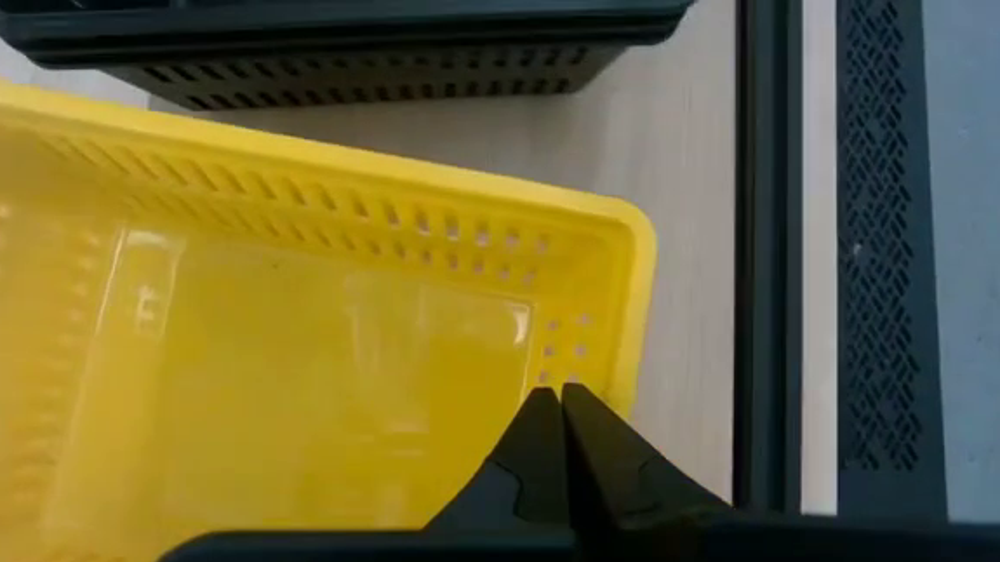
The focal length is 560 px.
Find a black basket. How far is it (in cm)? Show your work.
Pixel: (213, 53)
Edge pixels: (26, 54), (618, 54)
Size in pixels = 618 - 26 = 592 px
True size ~ 14.1 cm
Depth = focal length * true size / size in pixels = 560 * 14.1 / 592 = 13.3 cm
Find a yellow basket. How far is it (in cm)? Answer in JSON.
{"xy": [254, 315], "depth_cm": 17.3}
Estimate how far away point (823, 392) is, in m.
0.214
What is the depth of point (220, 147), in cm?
11.1
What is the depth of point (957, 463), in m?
1.095
